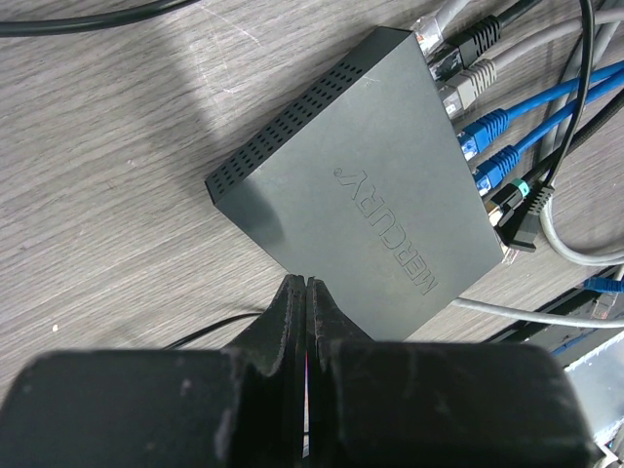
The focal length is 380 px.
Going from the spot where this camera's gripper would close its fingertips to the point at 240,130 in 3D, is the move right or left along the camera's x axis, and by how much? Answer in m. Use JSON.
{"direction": "left", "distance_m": 0.027}

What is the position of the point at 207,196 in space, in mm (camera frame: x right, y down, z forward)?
(-47, -18, 169)

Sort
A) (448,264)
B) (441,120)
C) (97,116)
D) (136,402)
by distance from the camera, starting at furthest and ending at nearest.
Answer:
1. (448,264)
2. (441,120)
3. (97,116)
4. (136,402)

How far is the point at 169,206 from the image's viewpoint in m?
0.165

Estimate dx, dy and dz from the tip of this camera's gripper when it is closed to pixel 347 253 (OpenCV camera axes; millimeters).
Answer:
(20, -10, 38)

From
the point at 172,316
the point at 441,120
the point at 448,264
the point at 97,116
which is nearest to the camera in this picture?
the point at 97,116

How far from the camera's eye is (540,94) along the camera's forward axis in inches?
7.84

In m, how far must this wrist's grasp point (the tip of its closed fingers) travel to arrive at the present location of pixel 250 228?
0.032

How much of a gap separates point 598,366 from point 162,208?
576mm

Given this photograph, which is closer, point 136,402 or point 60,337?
point 136,402

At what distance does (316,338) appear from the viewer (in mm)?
84

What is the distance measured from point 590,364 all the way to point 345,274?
0.458 m

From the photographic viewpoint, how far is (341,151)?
0.513 feet

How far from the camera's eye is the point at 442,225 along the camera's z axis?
0.202m

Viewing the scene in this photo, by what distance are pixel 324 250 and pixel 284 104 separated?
67 millimetres

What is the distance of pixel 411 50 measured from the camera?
5.70 inches

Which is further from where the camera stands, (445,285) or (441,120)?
(445,285)

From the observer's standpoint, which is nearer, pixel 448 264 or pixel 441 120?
pixel 441 120

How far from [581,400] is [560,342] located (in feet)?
0.691

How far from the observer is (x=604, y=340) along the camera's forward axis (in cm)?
45.1

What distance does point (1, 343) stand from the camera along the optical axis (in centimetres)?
16.7

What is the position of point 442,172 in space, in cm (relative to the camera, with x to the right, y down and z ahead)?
(6.2, -3.1, 18.2)

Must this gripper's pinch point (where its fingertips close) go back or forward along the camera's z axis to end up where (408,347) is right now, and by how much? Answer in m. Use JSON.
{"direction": "back", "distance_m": 0.114}

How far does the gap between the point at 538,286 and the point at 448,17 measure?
25.9cm

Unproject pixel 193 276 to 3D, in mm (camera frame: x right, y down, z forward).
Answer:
(-59, 20, 188)

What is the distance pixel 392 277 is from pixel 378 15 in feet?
0.415

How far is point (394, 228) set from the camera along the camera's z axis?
0.190 metres
